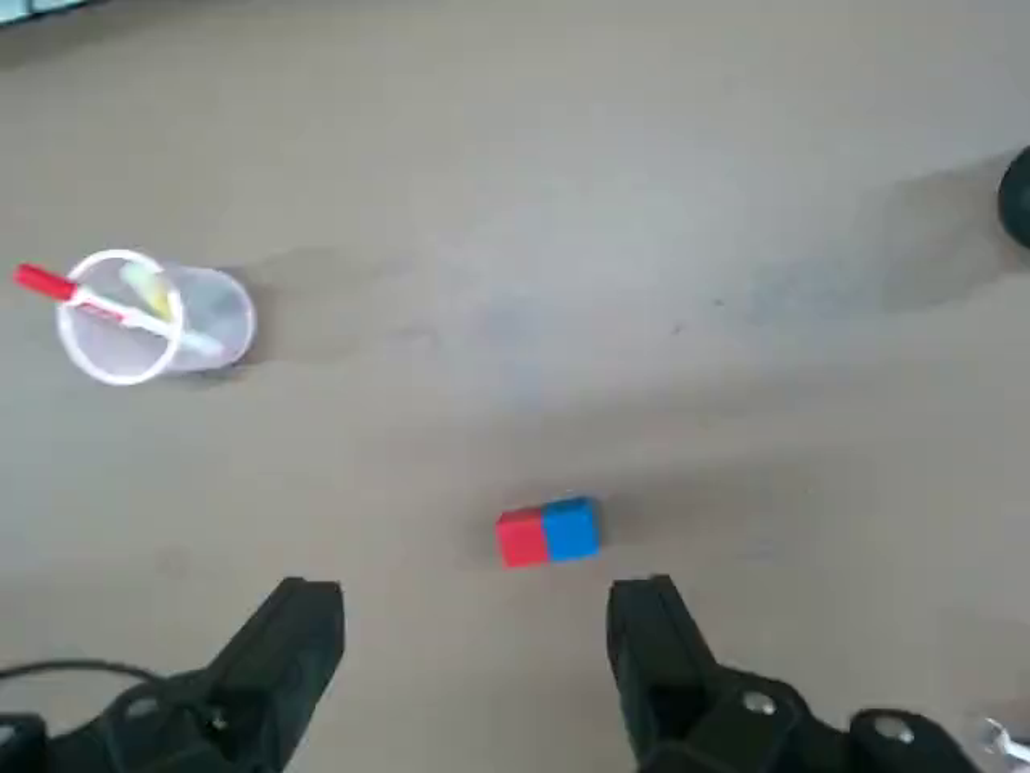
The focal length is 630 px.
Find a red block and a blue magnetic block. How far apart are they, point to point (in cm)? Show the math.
Red block: pixel (520, 527), depth: about 46.0 cm
Blue magnetic block: pixel (570, 519), depth: about 45.6 cm
Offset across the image: about 3.7 cm
Depth offset = 46.0 - 45.6 = 0.4 cm
Straight-line distance = sqrt(offset across the image^2 + depth offset^2) = sqrt(3.7^2 + 0.4^2) = 3.7 cm
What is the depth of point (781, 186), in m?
0.446
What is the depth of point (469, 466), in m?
0.496
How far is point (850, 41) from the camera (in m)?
0.431
